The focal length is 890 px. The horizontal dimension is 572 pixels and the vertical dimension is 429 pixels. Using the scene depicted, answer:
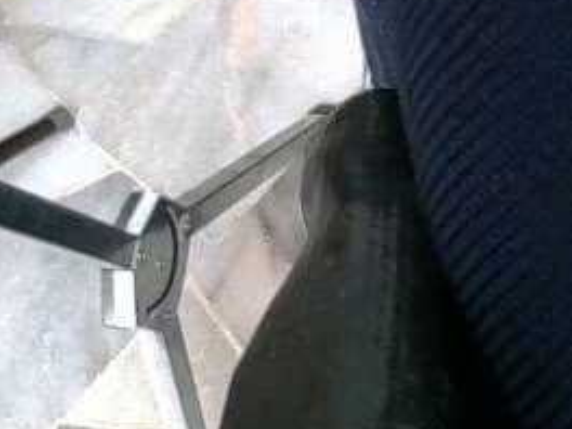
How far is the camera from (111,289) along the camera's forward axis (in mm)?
526

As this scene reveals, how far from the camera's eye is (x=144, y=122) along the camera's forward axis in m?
0.933

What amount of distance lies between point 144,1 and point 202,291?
0.340 meters

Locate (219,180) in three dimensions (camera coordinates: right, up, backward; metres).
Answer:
(-0.046, 0.025, -0.653)

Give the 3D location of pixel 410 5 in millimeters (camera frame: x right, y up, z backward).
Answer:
(9, 15, -60)

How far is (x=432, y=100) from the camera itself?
0.198 feet

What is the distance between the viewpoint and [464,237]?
60 millimetres

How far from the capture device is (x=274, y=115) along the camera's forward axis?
2.945 ft

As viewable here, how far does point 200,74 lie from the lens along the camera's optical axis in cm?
93.4

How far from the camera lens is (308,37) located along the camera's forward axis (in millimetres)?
915

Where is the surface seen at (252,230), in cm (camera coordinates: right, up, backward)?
(-3.0, -1.4, -86.6)

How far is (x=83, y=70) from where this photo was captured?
3.187ft

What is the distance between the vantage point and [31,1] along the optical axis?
101.7cm

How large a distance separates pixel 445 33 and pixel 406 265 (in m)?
0.016

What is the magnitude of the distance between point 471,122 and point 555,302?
1.3 cm

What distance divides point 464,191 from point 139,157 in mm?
878
